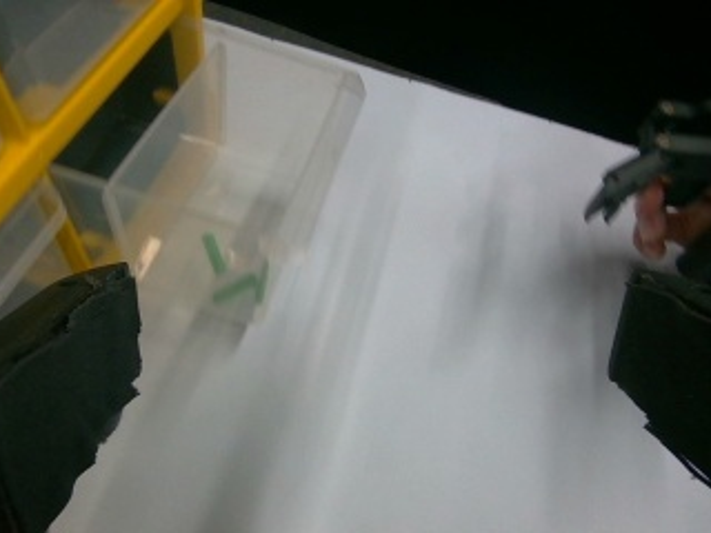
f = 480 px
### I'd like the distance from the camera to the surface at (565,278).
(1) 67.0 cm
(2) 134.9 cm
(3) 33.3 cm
(3) 33.3 cm

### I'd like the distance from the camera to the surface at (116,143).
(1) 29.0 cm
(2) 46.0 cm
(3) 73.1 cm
(1) 29.0 cm

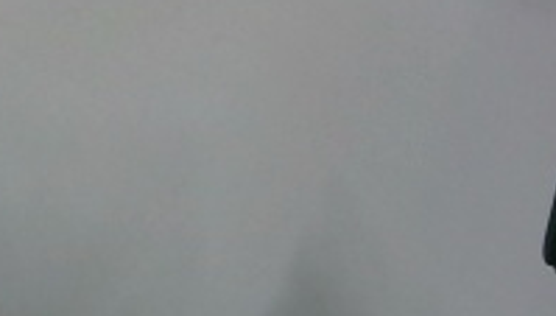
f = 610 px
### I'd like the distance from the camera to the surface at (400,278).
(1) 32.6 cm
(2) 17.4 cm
(2) 17.4 cm

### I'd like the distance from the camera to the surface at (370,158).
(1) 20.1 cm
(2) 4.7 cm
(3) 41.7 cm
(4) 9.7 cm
(1) 20.1 cm

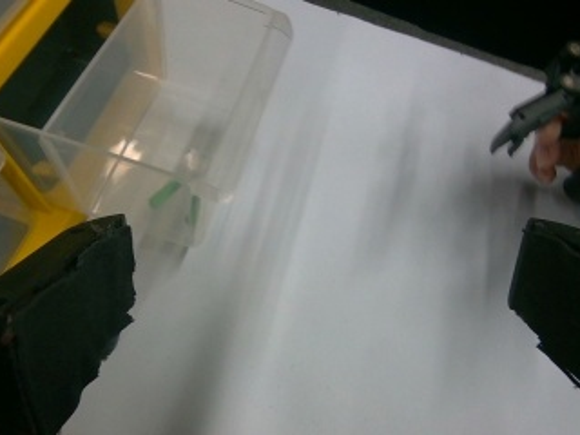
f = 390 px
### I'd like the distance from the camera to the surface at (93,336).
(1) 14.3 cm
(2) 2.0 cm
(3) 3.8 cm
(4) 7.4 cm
(4) 7.4 cm

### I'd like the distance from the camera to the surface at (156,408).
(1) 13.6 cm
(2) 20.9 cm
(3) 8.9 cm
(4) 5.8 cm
(2) 20.9 cm

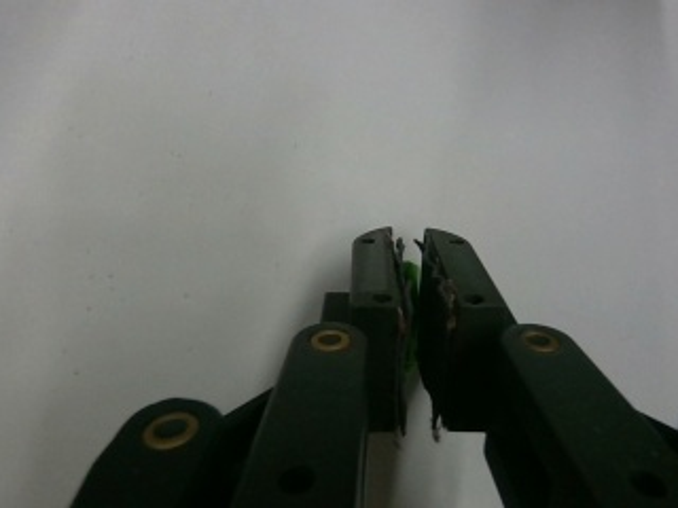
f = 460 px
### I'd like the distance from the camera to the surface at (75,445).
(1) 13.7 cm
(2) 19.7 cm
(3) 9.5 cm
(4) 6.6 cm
(3) 9.5 cm

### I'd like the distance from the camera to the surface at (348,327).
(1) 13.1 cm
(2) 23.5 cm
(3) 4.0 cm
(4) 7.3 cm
(4) 7.3 cm

